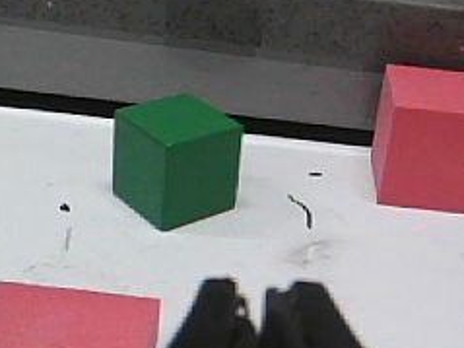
If the green cube seen at (x=175, y=144) started tipping sideways toward the pink cube seen at (x=437, y=117), which side of the green cube seen at (x=175, y=144), right or left as the camera sees it, would need a brace?
right
As the camera sees it, on which side, left or right, is the green cube seen at (x=175, y=144) free to be touched without a sideways swipe also catching the pink cube seen at (x=437, y=117)?
left
